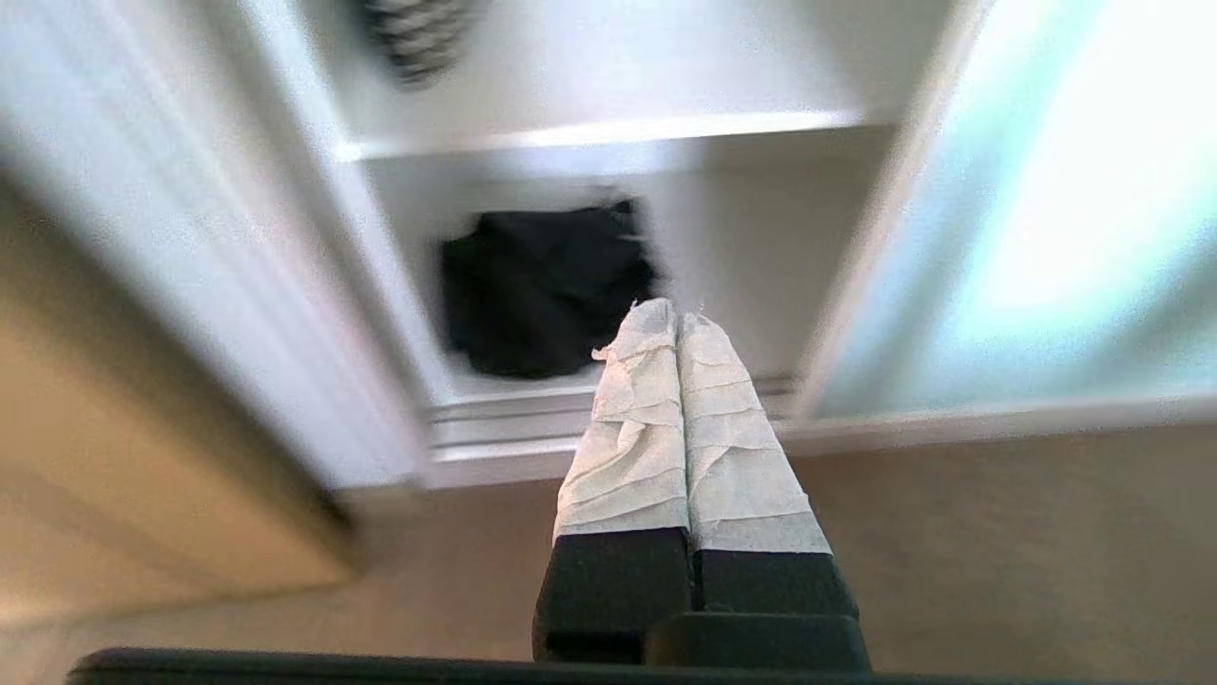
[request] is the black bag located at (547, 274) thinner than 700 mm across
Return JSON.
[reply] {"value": true}
